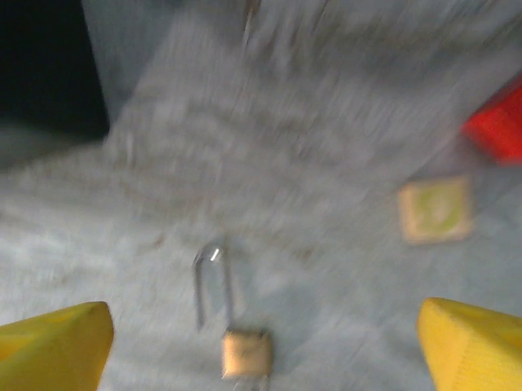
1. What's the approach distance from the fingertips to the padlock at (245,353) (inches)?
2.6 inches
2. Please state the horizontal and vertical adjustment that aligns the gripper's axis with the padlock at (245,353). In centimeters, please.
left 1.1 centimeters, down 10.0 centimeters
